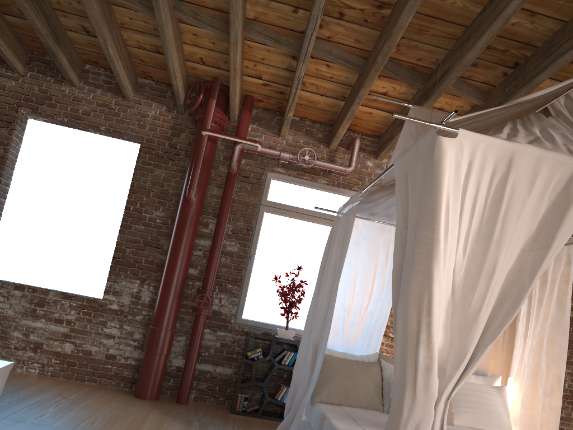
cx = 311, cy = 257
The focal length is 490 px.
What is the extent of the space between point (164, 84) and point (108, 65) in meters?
0.60

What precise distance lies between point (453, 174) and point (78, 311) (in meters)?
4.43

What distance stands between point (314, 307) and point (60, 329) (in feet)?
9.46

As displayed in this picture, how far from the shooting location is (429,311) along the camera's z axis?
2.11 metres

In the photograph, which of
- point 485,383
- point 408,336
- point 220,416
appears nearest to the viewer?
point 408,336

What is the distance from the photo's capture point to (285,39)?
4.25 metres

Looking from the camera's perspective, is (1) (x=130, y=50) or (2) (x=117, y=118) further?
(2) (x=117, y=118)

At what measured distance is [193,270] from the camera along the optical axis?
544 cm

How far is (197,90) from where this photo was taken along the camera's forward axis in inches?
209

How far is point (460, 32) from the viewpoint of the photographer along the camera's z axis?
3791mm

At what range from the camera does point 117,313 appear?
17.3 ft

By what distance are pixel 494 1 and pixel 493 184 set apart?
1786 millimetres

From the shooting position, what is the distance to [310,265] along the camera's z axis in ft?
18.8

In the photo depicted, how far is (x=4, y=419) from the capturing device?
354 cm

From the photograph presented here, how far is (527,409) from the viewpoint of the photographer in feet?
13.3

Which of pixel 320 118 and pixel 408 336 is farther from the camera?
pixel 320 118

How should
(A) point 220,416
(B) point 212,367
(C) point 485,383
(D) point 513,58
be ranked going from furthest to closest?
(B) point 212,367 > (A) point 220,416 > (C) point 485,383 > (D) point 513,58

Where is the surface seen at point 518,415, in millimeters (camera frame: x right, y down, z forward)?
(1793, 1356, 4254)

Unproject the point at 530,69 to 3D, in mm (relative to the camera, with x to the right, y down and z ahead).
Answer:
(1708, -1475, 3862)

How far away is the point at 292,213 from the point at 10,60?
331 centimetres

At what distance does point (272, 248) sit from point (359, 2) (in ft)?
9.21

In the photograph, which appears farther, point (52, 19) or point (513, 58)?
point (52, 19)

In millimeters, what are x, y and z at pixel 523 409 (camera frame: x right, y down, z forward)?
(1758, 1252, 4072)
